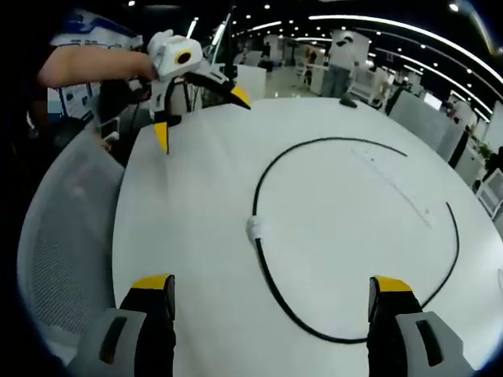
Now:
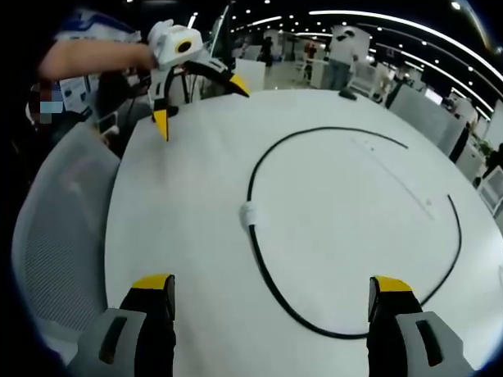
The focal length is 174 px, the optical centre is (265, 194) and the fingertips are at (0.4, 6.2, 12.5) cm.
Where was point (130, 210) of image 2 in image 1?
[135, 219]
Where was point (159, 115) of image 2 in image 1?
[159, 127]
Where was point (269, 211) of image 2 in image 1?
[274, 221]
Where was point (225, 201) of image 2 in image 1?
[231, 213]
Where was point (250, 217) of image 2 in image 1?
[256, 231]
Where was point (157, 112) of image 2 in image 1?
[158, 125]
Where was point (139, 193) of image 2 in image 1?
[144, 202]
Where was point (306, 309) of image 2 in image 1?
[309, 315]
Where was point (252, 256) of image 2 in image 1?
[258, 268]
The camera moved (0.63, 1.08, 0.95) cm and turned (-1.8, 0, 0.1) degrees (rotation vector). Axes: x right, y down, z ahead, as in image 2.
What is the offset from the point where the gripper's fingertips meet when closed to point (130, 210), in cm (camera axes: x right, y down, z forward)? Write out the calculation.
Match in image 1: (135, 219)
Lens distortion: too large to triangulate
Depth by eye ≈ 22.6 cm
Right of the camera ≈ -22.5 cm
Down from the camera ≈ 2.6 cm
Offset = (right, down, depth) - fingertips = (-22.5, 2.6, 22.6) - (0.4, 6.2, 12.5) = (-22.9, -3.6, 10.1) cm
Between the fingers? no
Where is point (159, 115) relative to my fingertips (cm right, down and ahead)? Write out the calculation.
Match in image 1: (159, 127)
Lens distortion: too large to triangulate
Depth by eye ≈ 20.0 cm
Right of the camera ≈ -15.5 cm
Down from the camera ≈ -11.6 cm
Offset = (right, down, depth) - fingertips = (-15.5, -11.6, 20.0) - (0.4, 6.2, 12.5) = (-15.9, -17.8, 7.5) cm
Between the fingers? no
